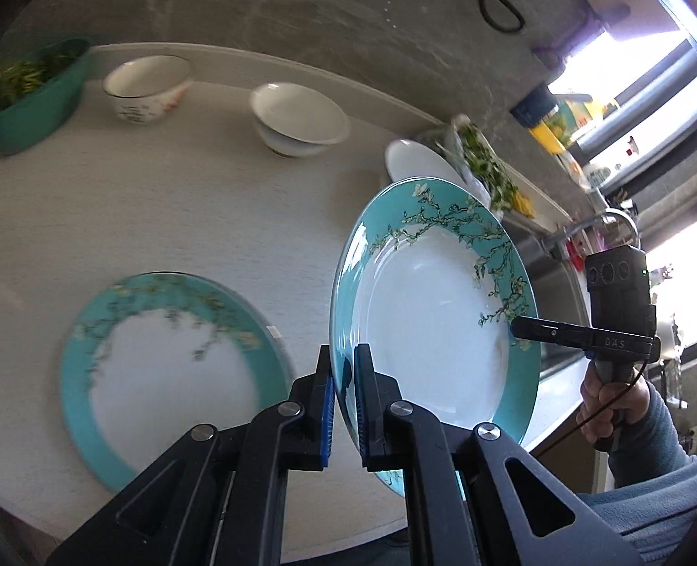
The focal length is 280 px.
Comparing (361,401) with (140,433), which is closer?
(361,401)

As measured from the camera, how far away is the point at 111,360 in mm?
151

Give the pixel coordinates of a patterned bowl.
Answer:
(146, 88)

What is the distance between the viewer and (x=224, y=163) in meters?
0.285

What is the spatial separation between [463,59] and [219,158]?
0.435m

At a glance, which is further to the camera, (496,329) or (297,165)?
(297,165)

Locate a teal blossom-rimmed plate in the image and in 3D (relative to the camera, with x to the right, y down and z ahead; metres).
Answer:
[436,309], at (0.056, 0.017, 0.174)

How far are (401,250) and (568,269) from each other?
3.784ft

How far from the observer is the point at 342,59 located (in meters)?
0.344

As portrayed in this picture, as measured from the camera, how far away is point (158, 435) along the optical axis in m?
0.150

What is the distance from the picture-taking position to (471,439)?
63mm

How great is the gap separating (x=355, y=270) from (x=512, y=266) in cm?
15.4

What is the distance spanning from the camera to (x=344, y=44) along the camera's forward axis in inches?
12.57

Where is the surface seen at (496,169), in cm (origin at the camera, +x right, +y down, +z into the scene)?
(28.0, -21.4, 44.9)

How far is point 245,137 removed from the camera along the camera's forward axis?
1.032ft

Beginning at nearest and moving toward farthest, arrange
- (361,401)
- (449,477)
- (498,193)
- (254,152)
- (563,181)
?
(449,477) → (361,401) → (254,152) → (498,193) → (563,181)

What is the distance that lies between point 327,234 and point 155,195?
0.198 metres

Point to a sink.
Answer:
[559, 282]

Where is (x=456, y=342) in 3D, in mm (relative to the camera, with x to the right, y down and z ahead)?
(72, 39, 176)

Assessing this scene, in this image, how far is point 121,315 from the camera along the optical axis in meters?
0.166
